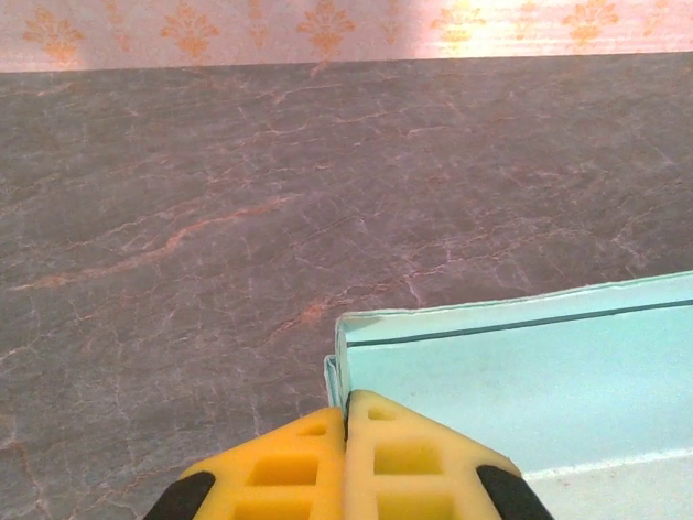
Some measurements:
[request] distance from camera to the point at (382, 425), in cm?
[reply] Estimated at 7.4 cm.
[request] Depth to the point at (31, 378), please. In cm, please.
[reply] Somewhere near 22.1 cm.
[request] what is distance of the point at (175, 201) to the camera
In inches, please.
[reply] Maybe 12.5 in.
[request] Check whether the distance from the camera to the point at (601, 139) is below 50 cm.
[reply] yep
